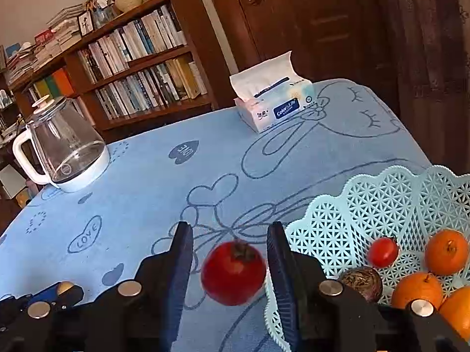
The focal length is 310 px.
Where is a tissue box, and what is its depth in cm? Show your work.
Position in the image: (270, 90)
Opposite edges: (237, 107), (304, 78)
Size in pixels = √((304 - 237)² + (107 - 78)²) = 73 px
True size ≈ 12.9 cm
Depth = focal length × true size / size in pixels = 310 × 12.9 / 73 = 54.8 cm
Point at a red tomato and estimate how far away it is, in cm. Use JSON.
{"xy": [234, 269], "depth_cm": 11.8}
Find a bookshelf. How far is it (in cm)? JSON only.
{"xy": [201, 48], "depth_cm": 132.4}
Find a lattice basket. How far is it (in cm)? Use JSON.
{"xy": [408, 207], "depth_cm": 24.2}
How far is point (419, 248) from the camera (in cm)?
22.4
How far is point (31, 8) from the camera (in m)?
1.658
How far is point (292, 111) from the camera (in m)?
0.516
